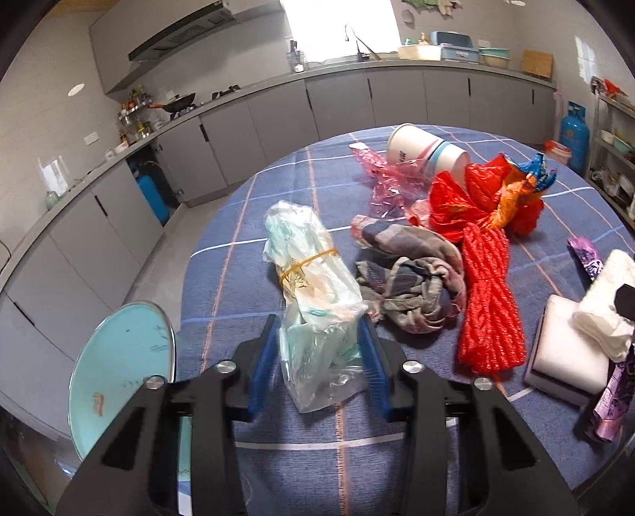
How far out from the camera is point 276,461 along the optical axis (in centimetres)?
9.2

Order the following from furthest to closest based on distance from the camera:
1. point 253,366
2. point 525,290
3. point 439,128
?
point 439,128 → point 525,290 → point 253,366

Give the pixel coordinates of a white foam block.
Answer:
(564, 353)

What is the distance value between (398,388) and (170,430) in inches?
2.94

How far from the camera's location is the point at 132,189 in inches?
49.23

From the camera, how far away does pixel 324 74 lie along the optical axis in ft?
4.29

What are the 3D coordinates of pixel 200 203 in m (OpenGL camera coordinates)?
(-1.038, 0.506, -1.941)

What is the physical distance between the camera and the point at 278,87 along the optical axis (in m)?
1.35

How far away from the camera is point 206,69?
61.58 inches

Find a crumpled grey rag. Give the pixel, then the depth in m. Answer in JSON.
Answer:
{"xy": [413, 278], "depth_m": 0.133}

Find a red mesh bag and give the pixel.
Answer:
[490,302]

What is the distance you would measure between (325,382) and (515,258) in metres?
0.18

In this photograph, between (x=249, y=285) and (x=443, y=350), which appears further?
(x=249, y=285)

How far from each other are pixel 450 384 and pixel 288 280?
0.11 m

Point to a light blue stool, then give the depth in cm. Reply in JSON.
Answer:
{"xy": [119, 365], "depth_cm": 24.7}

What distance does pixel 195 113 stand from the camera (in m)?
1.41

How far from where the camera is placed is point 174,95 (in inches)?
65.86

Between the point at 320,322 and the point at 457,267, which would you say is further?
the point at 457,267

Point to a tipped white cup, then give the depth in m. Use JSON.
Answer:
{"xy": [429, 151], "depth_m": 0.230}

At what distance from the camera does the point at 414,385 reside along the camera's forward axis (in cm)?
6.9

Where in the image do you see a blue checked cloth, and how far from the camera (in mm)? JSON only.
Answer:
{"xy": [246, 222], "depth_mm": 270}

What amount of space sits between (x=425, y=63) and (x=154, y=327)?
2.01 m

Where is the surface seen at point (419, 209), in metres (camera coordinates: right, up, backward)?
(0.087, 0.044, -0.195)
